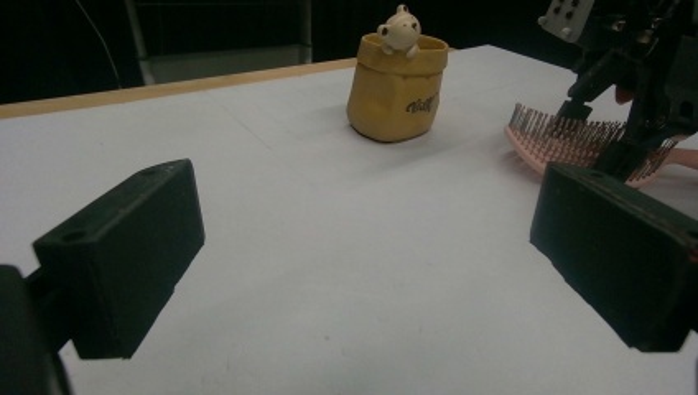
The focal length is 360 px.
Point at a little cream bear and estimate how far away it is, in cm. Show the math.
Position in the image: (400, 30)
Endpoints: (386, 21), (418, 50)
Size in the image = sqrt((418 - 386)^2 + (50 - 21)^2) = 43 px
Actual size: about 3.3 cm
Depth = focal length * actual size / size in the image = 360 * 3.3 / 43 = 27.6 cm
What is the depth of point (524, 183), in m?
0.278
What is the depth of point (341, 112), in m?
0.365
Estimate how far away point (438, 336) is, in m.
0.163
